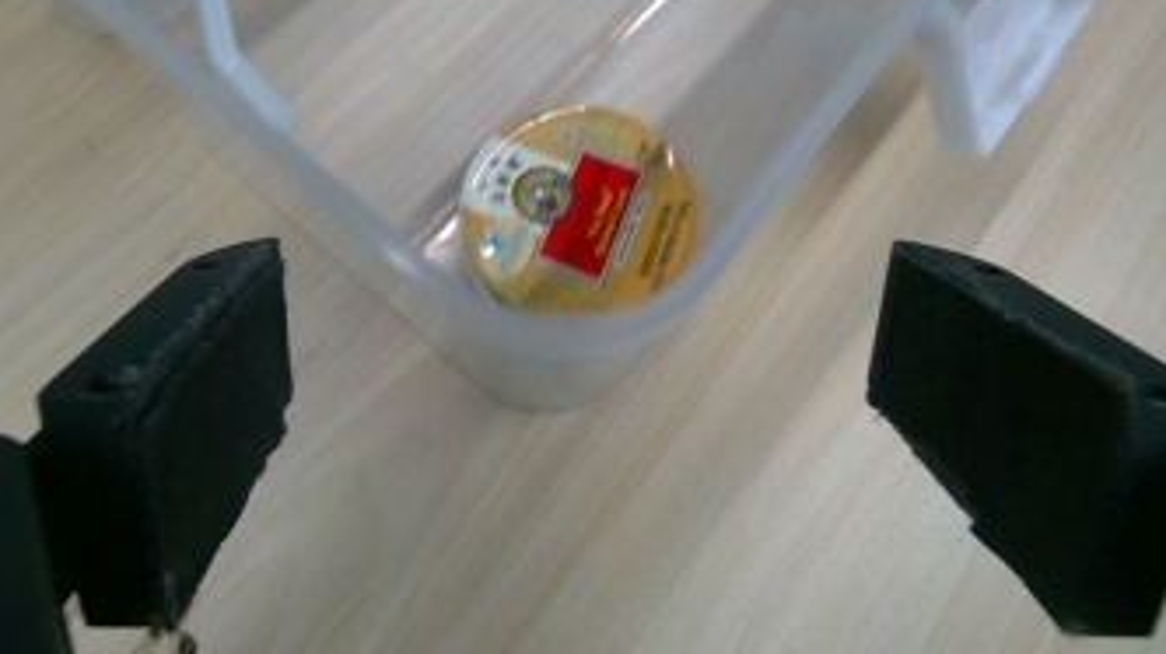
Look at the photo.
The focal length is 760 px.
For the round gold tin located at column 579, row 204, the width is 7 centimeters.
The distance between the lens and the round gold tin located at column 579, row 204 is 22 centimeters.
